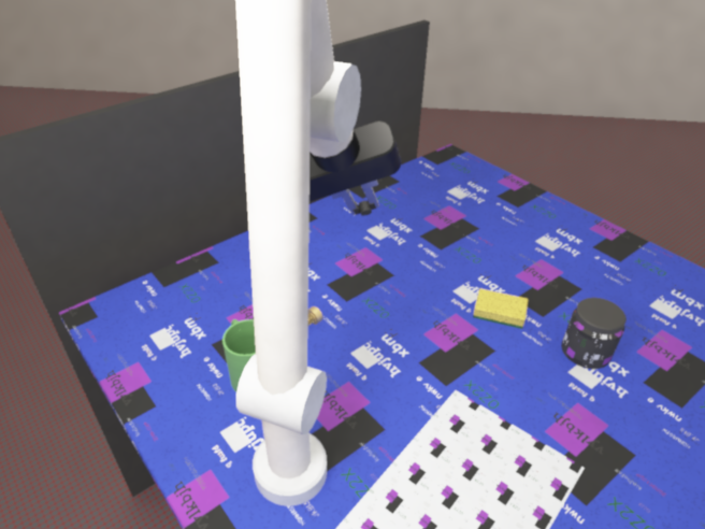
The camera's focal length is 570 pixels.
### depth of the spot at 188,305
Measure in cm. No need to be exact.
106 centimeters.

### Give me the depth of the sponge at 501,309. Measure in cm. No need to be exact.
103 centimeters.

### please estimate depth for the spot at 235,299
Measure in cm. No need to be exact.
107 centimeters.

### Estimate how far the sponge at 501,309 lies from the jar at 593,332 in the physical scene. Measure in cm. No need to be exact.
17 centimeters.

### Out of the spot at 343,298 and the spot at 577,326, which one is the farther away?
The spot at 343,298.

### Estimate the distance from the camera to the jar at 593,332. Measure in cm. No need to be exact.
91 centimeters.

